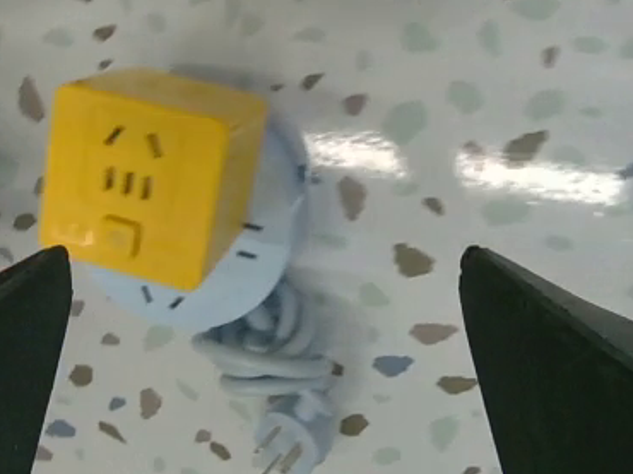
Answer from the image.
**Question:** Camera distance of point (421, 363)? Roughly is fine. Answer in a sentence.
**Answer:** It's 33 cm away.

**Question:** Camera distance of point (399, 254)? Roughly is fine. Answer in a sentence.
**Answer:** It's 31 cm away.

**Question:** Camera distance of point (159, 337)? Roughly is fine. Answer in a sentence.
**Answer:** It's 34 cm away.

